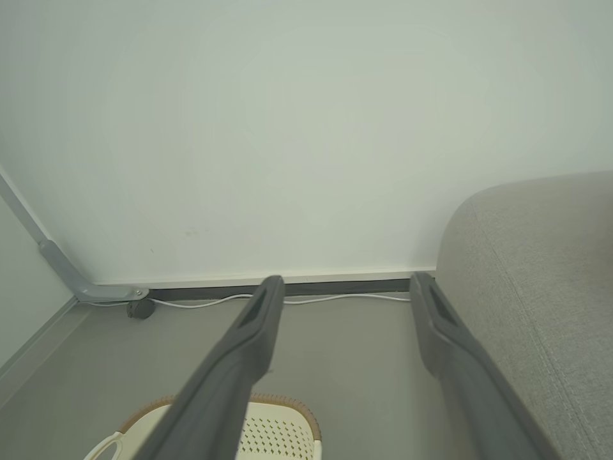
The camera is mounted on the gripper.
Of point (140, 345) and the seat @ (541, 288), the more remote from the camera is point (140, 345).
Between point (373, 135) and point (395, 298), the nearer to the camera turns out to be point (373, 135).
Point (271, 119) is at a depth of 61.6 cm.
